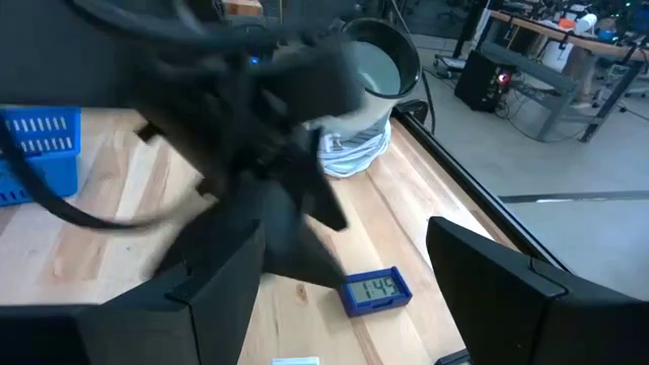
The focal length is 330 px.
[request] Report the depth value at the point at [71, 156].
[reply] The point at [71, 156] sits about 327 mm away.
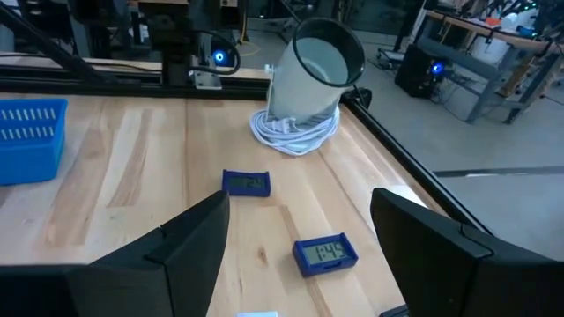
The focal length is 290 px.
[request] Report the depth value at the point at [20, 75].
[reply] The point at [20, 75] sits about 496 mm away.
